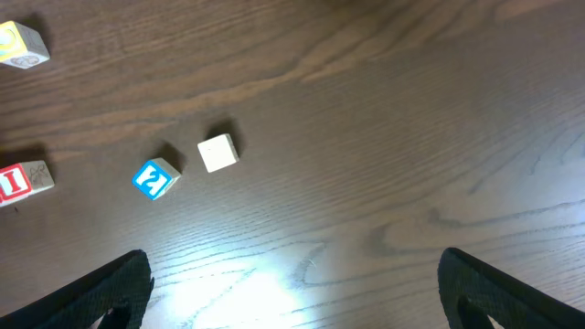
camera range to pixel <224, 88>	317 mm
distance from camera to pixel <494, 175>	344 mm
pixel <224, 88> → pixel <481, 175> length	308 mm
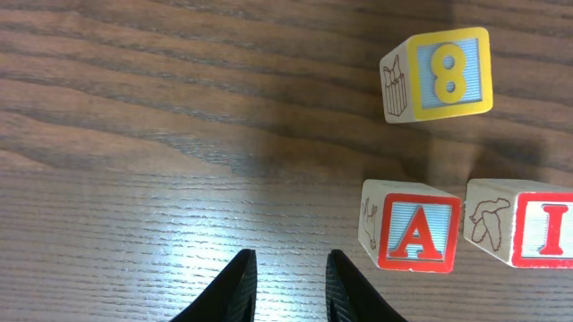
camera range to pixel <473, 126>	135 mm
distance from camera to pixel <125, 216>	136 mm
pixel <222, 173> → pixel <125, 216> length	50 mm
